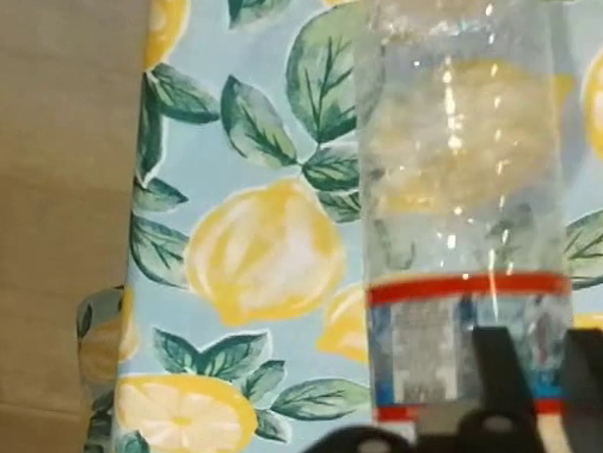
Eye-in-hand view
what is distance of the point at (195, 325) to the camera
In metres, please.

0.424 m.

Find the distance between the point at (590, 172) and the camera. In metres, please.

0.347 m from the camera.

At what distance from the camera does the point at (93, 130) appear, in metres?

Maybe 1.302 m.

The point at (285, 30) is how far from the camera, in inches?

Approximately 12.5 in.

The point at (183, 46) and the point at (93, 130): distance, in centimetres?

101.1 cm or so.

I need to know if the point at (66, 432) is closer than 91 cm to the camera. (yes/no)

no

